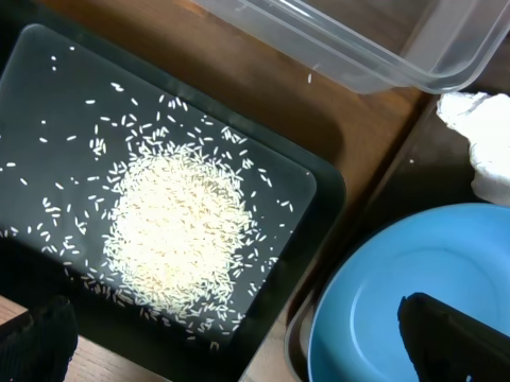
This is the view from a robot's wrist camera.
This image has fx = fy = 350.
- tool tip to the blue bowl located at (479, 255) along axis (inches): 5.5
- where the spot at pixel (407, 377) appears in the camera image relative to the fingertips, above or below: below
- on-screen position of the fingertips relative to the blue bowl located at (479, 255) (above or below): below
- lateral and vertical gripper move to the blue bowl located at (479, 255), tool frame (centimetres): right: 18.5 / down: 8.4
